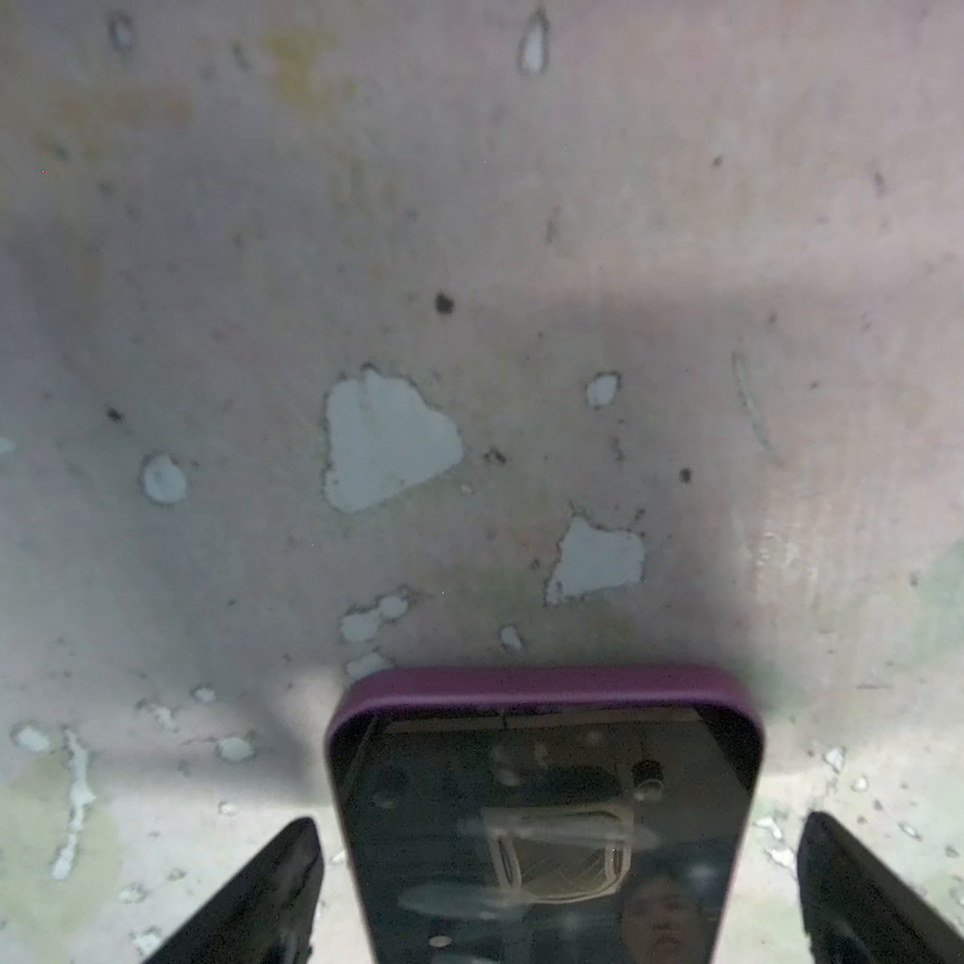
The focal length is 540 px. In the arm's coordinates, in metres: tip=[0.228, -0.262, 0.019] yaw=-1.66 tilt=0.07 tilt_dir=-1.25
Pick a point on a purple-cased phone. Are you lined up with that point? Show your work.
Purple-cased phone: at (549, 801)
Spot straight below the gripper: (550, 835)
Offset right in the image ≈ 0.000 m
Offset up in the image ≈ 0.007 m
Image right, in the arm's axes = (cos(yaw), sin(yaw)) = (cos(-1.66), sin(-1.66)) = (-0.089, -0.996)
Image up, in the arm's axes = (-sin(yaw), cos(yaw)) = (0.996, -0.089)
Move = offset right * image right + offset up * image up = 0.000 * (-0.089, -0.996) + 0.007 * (0.996, -0.089) = (0.007, -0.001) m
New position = tip + move = (0.228, -0.262) + (0.007, -0.001) = (0.235, -0.263) m
Distance to move = sqrt(0.007^2 + (-0.001)^2) = 0.007 m
Lined up (within 0.02 m)? 0.007 < 0.02, so yes
